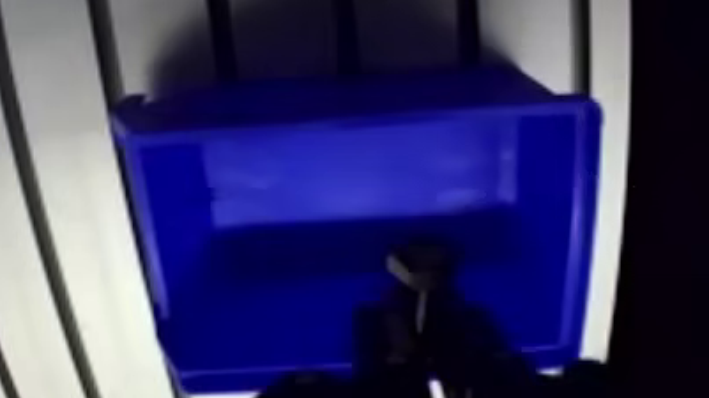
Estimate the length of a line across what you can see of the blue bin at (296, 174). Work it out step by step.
True size ≈ 16.9 cm
Opposite edges: (142, 244), (592, 208)
Size in the image = sqrt((592 - 142)^2 + (244 - 208)^2) = 451 px
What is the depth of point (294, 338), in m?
0.265
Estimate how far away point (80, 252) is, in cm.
30.9
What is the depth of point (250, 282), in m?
0.292
